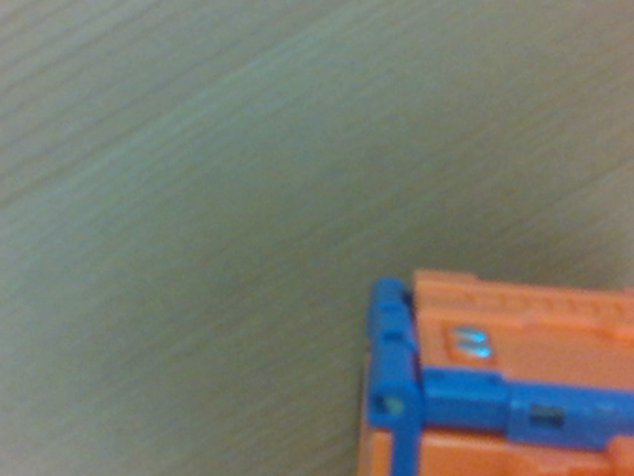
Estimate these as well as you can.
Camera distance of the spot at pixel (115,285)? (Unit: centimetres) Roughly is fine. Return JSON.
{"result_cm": 16}
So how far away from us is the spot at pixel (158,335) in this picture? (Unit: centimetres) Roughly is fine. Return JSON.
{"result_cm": 16}
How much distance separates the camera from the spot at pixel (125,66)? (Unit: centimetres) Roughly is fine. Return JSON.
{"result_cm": 16}
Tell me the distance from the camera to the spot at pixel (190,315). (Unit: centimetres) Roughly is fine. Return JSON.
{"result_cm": 16}
